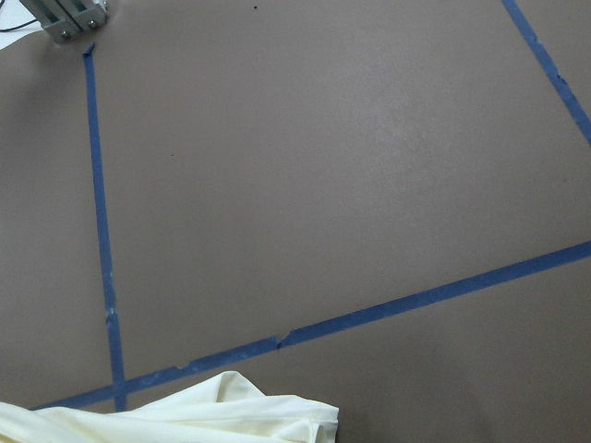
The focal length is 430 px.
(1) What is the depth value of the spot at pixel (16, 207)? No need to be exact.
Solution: 40 cm
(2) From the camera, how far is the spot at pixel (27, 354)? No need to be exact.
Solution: 35 cm
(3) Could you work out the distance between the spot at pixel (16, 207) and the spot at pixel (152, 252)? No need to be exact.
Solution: 16 cm
